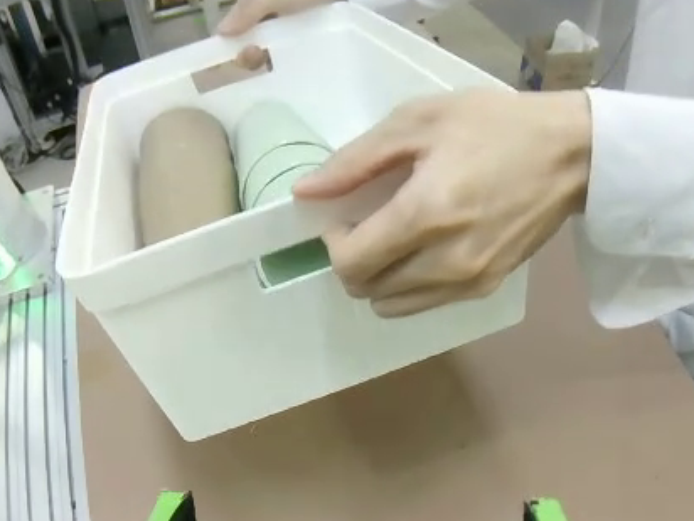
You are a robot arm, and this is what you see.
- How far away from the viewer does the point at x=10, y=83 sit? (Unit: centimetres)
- It's 214.3 cm away.
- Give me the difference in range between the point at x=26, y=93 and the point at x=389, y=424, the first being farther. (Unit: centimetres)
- 175.5 cm farther.
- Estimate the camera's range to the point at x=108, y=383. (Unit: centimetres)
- Somewhere near 57.3 cm.
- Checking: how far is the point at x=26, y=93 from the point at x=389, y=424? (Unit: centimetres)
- Best guess: 242.2 cm.
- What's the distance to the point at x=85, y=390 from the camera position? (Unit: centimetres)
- Somewhere near 56.9 cm.
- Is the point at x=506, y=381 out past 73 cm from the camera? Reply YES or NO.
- NO
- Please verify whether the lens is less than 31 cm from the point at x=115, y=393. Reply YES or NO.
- NO
